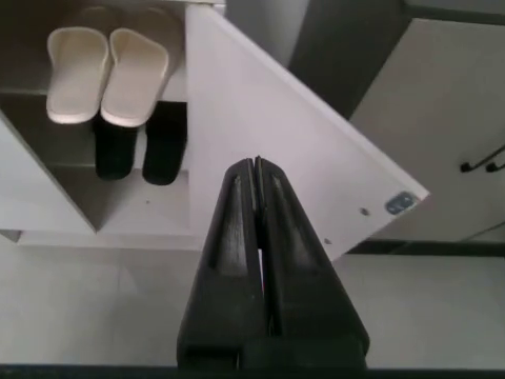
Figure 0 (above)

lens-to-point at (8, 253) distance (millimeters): 1031
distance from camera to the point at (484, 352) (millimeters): 1071
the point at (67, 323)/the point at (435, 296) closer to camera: point at (67, 323)
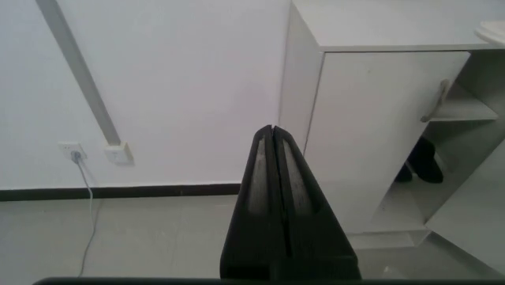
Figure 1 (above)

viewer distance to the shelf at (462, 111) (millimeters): 687
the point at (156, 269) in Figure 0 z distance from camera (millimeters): 1039
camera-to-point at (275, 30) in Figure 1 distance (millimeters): 695
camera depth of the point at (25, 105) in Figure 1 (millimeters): 821
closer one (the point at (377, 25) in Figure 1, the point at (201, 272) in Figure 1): point at (377, 25) in Figure 1
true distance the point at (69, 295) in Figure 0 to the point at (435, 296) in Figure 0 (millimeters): 1137
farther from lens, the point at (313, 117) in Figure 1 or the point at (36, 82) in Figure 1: point at (36, 82) in Figure 1
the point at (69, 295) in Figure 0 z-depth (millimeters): 996
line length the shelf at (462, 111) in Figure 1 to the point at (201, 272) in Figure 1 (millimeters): 965
